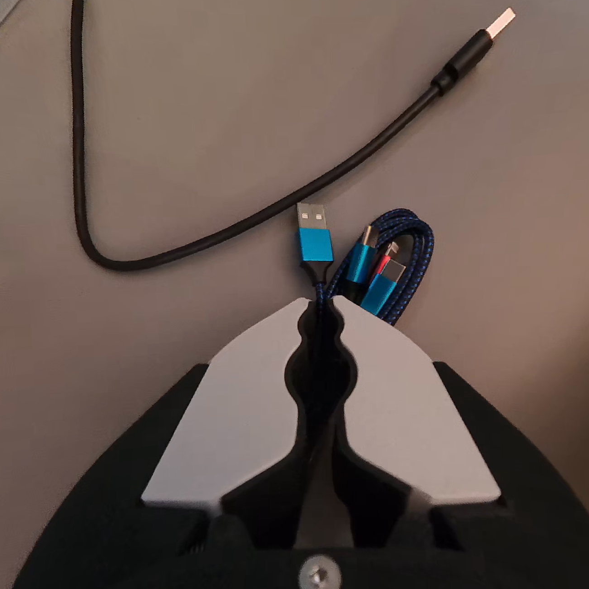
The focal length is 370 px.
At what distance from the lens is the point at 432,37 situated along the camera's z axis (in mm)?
161

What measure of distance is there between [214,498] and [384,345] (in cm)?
5.8

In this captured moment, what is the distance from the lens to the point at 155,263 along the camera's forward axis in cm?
17.0

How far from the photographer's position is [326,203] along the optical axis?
0.526 feet

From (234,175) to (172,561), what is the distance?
0.15 m

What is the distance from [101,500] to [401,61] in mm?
185

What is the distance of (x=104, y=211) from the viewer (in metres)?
0.18

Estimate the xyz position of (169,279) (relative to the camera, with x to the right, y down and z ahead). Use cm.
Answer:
(-5.5, -0.5, 17.1)

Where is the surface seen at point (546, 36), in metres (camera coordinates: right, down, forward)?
(0.104, -0.105, 0.150)

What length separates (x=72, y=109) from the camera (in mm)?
190

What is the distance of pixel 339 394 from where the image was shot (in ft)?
0.46

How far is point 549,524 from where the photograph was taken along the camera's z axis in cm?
5.4

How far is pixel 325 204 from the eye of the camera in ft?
0.53

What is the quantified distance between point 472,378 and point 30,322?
0.655 ft

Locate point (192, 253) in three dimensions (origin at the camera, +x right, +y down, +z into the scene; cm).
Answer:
(-4.3, -1.7, 16.7)

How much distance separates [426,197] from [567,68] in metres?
0.07

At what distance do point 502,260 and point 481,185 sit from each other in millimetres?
32

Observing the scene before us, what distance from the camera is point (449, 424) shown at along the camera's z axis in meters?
0.07
